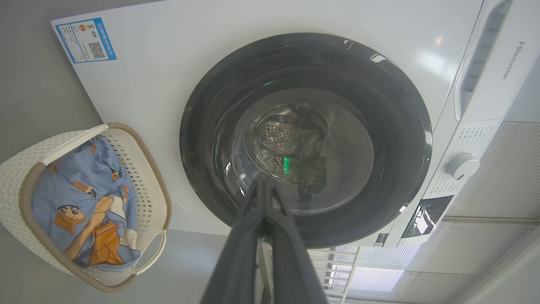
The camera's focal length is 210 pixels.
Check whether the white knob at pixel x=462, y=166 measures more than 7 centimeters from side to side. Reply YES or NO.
NO
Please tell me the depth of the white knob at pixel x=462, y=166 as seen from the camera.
about 0.373 meters
